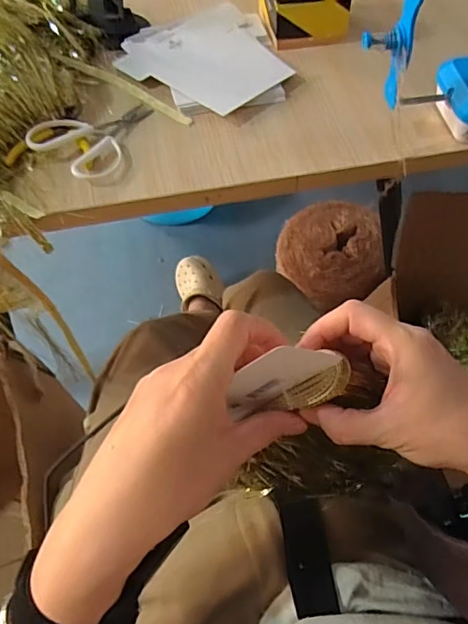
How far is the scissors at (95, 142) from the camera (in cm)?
54.7
